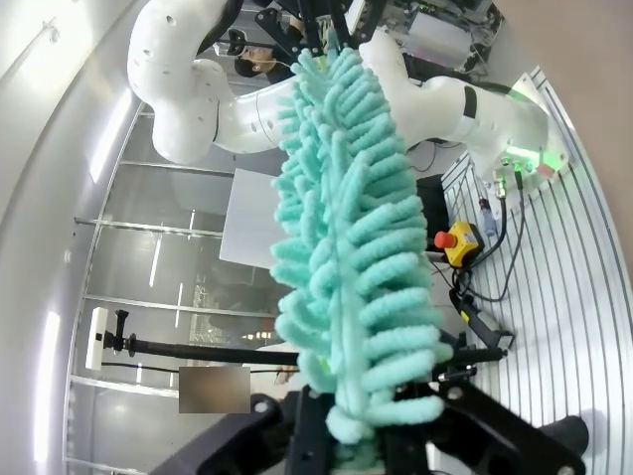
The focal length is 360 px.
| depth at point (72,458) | 170.3 centimeters. |
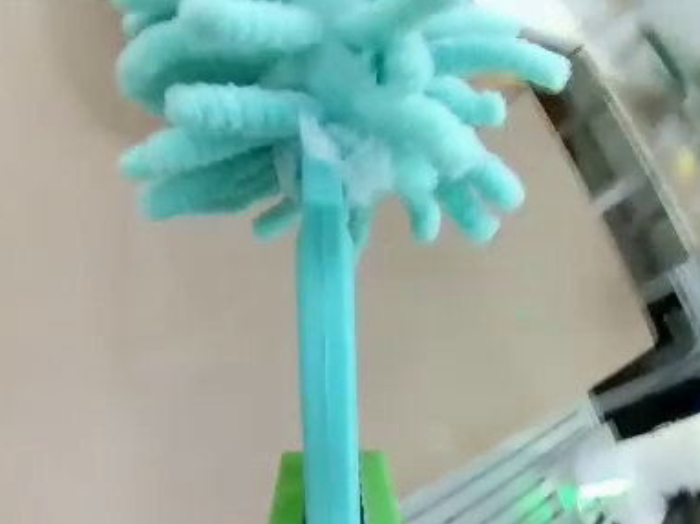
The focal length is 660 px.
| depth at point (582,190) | 119.2 centimeters. |
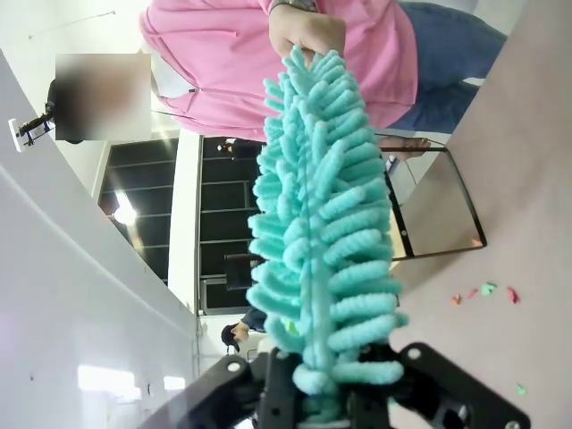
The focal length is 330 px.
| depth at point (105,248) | 275.3 centimeters. |
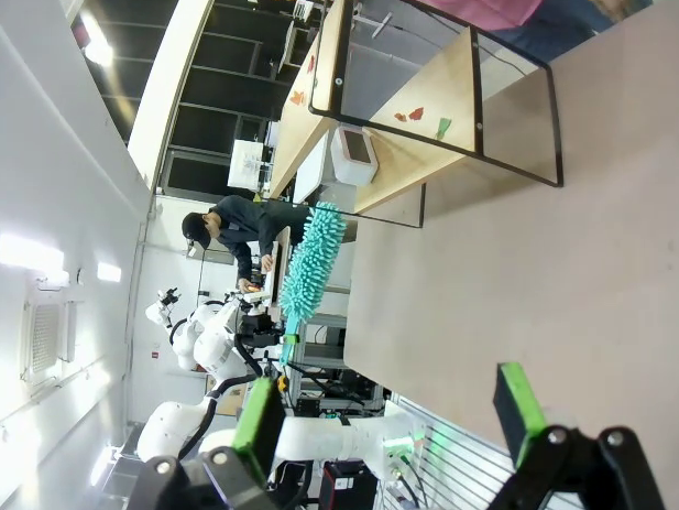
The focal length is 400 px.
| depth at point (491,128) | 67.0 centimeters. |
